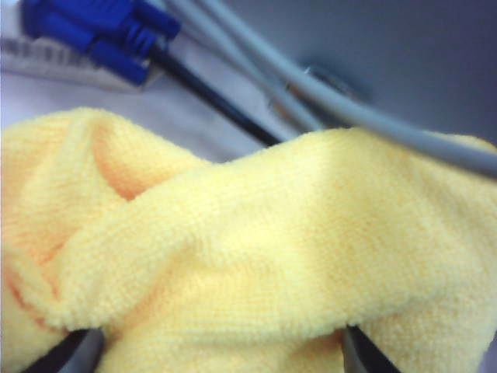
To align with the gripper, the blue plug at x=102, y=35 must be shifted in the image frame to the right.
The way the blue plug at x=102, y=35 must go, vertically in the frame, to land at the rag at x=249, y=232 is down.
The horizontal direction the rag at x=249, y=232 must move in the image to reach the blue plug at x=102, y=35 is left.
